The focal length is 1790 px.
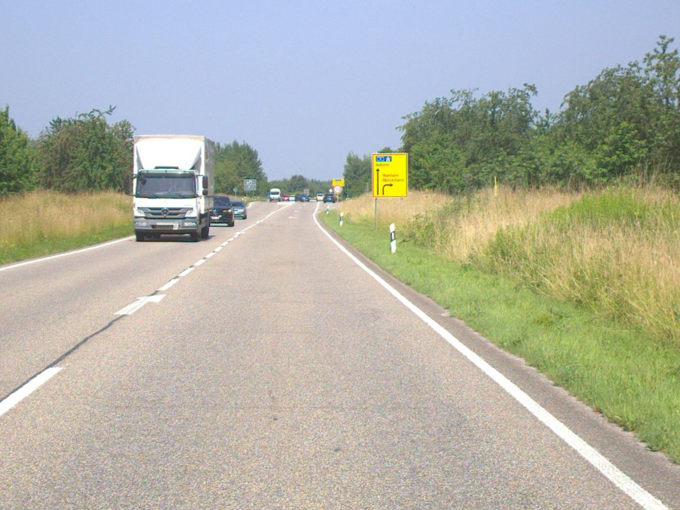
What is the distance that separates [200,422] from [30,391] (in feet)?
7.39

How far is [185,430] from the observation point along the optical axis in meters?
11.9

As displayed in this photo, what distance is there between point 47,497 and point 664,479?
135 inches

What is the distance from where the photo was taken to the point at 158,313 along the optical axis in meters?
22.9

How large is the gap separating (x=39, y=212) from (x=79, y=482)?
53.3 meters

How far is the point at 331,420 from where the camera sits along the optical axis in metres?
12.4

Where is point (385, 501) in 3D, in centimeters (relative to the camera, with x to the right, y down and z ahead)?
(23, 125, 917)

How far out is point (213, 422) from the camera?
40.0ft

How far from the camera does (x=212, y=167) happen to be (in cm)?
6415

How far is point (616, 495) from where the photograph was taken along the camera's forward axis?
949cm

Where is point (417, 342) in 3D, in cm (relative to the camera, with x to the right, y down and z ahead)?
(82, 91, 1886)

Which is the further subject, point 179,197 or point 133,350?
point 179,197

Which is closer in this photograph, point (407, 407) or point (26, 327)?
point (407, 407)

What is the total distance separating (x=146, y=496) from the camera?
931 cm

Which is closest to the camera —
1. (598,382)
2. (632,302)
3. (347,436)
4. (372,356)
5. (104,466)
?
(104,466)

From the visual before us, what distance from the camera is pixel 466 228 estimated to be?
4977 cm

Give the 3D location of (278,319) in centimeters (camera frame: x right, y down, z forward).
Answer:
(-76, 80, 2226)

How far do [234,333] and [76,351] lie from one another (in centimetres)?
280

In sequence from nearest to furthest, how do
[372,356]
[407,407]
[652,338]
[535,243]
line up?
1. [407,407]
2. [372,356]
3. [652,338]
4. [535,243]

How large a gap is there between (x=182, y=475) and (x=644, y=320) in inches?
505

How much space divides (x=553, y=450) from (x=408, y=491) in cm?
184

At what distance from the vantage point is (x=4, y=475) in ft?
32.5

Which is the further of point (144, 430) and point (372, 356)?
point (372, 356)
